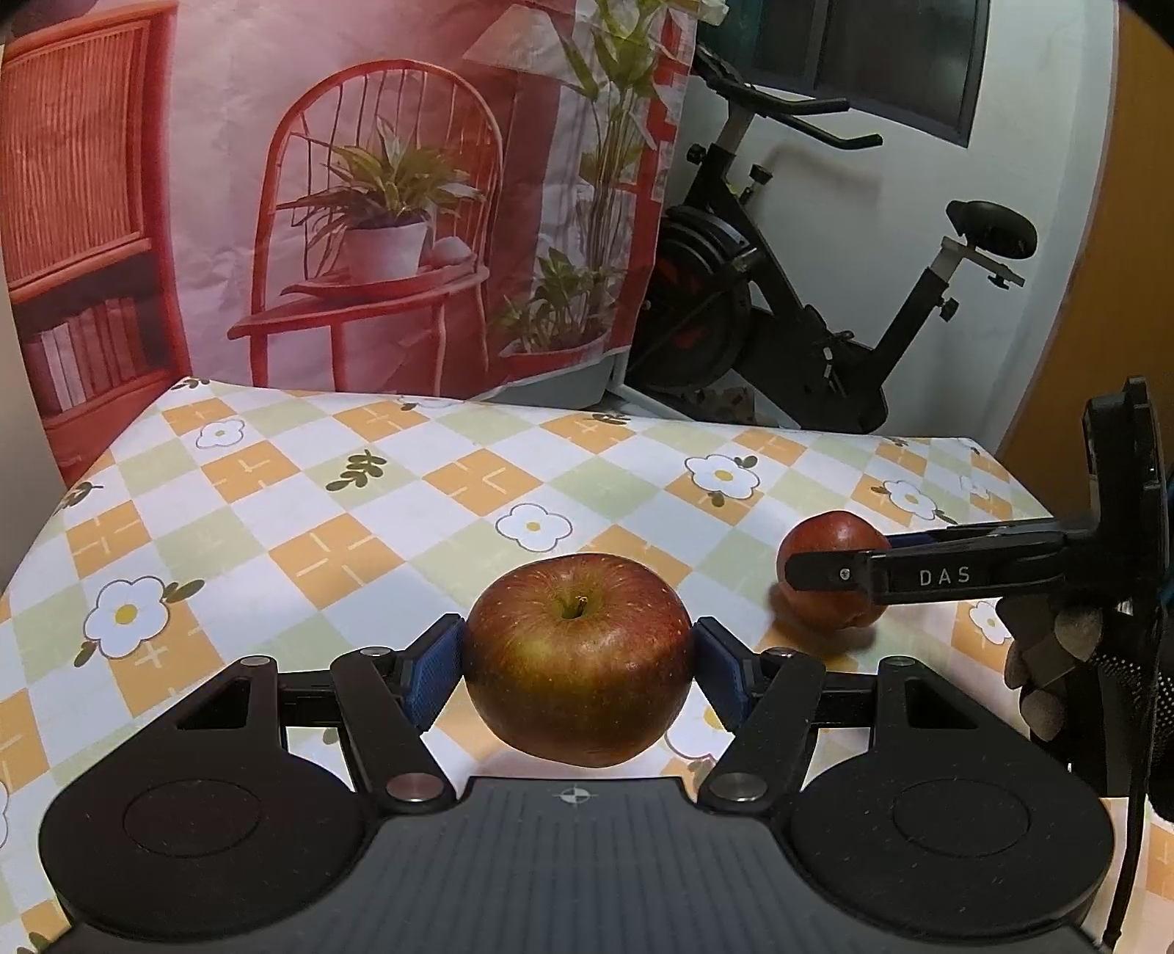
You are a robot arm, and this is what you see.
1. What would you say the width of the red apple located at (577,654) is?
roughly 5.9 cm
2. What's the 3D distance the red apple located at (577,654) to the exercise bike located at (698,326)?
roughly 130.9 cm
